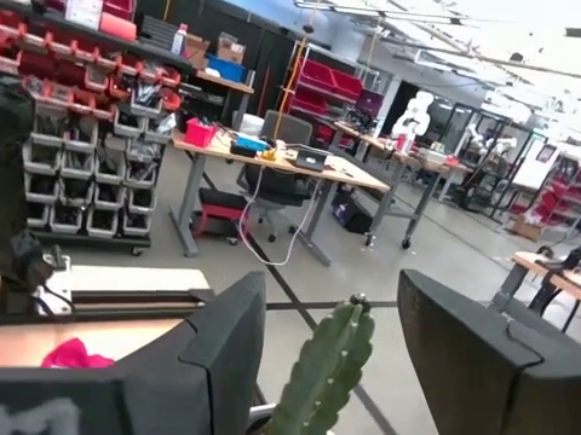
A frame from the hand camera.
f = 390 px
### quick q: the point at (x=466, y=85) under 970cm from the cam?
Yes

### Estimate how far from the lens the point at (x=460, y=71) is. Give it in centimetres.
Approx. 559.8cm

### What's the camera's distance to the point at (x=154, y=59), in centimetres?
Approx. 208.0cm

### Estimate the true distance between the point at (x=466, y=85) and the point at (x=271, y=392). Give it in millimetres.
Approx. 5385mm

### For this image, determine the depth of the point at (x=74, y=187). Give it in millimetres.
Approx. 2155mm

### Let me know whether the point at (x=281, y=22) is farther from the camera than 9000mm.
No

